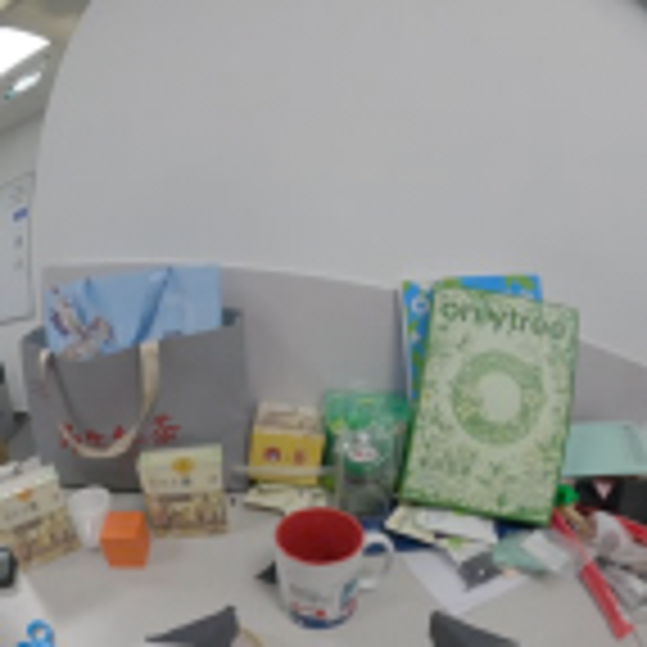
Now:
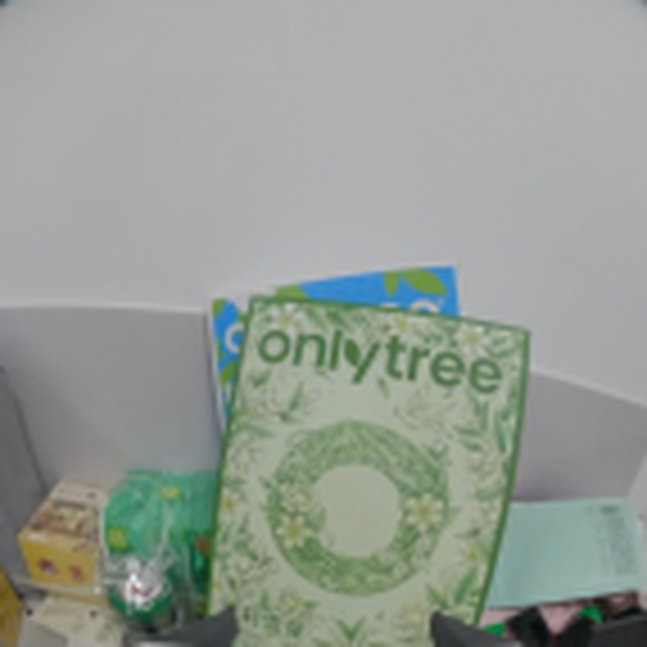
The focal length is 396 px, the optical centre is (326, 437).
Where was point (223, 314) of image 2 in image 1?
[410, 290]
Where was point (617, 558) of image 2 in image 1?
[633, 455]
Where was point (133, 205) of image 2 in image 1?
[349, 215]
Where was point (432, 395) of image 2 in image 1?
[532, 339]
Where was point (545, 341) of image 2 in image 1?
[582, 320]
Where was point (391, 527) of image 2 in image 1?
[517, 405]
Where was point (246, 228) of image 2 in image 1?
[421, 241]
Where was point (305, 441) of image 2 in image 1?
[471, 360]
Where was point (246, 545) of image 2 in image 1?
[438, 419]
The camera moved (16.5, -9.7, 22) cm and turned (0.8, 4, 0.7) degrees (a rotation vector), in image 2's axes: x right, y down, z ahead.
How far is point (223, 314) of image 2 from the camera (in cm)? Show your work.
In image 1: (410, 290)
Lens distortion: too large to triangulate
Depth by eye ≈ 31.4 cm
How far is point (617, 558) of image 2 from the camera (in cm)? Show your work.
In image 1: (633, 455)
Lens distortion: too large to triangulate
Depth by eye ≈ 31.6 cm
